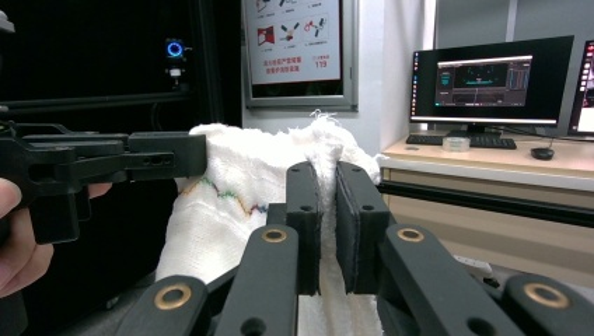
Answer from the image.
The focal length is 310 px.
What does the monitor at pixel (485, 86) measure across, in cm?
about 35.4 centimeters
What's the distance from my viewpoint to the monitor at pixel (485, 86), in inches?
about 54.1 inches
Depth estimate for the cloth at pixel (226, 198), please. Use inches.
about 6.6 inches
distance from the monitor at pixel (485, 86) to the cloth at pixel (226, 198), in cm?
about 155.2 centimeters
